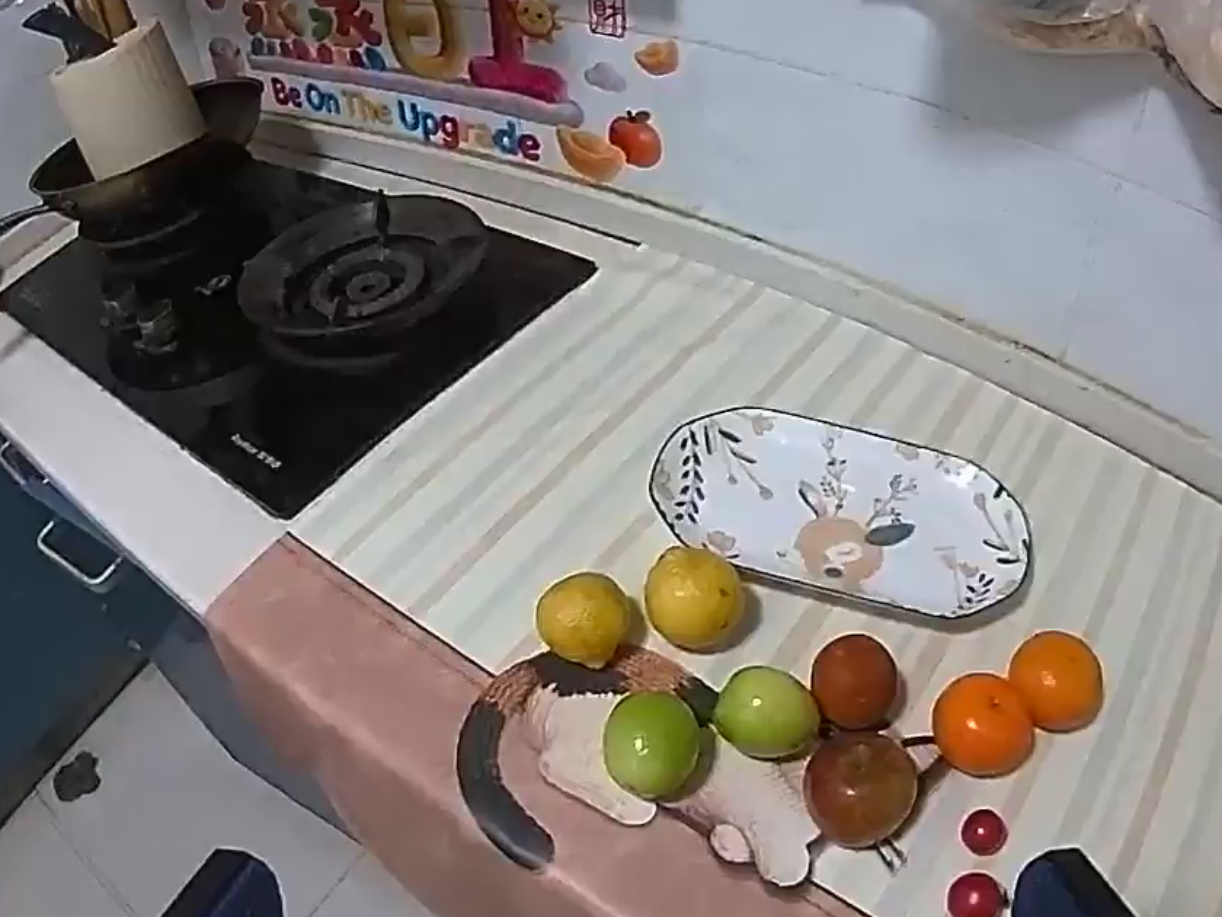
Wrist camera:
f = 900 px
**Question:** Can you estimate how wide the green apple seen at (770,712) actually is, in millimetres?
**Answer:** From the image, the width of the green apple seen at (770,712) is estimated at 58 mm.

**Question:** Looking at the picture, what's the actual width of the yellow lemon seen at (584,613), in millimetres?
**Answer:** For the yellow lemon seen at (584,613), the width is 58 mm.

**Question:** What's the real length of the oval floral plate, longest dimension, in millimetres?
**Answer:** The longest measurement of the oval floral plate is around 283 mm.

